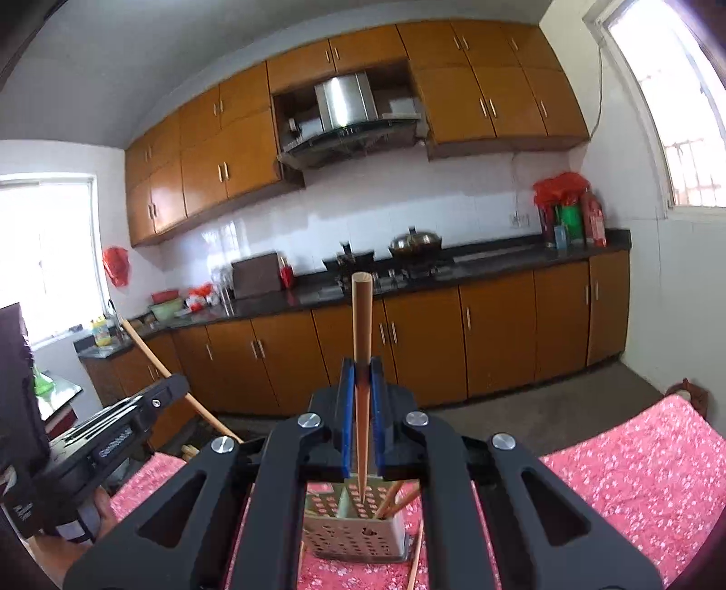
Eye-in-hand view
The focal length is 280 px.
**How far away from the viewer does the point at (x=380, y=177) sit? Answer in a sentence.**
The range from the camera to the point at (x=380, y=177) is 179.4 cm.

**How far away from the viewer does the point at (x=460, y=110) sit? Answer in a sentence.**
The range from the camera to the point at (x=460, y=110) is 128.2 cm.

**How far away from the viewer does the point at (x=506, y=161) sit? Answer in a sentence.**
The range from the camera to the point at (x=506, y=161) is 163.0 cm.

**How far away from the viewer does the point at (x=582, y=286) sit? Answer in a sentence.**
The range from the camera to the point at (x=582, y=286) is 118.6 cm.

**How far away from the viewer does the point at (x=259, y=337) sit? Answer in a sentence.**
The range from the camera to the point at (x=259, y=337) is 152.5 cm.

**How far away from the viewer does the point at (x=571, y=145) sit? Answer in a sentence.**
The range from the camera to the point at (x=571, y=145) is 133.3 cm.

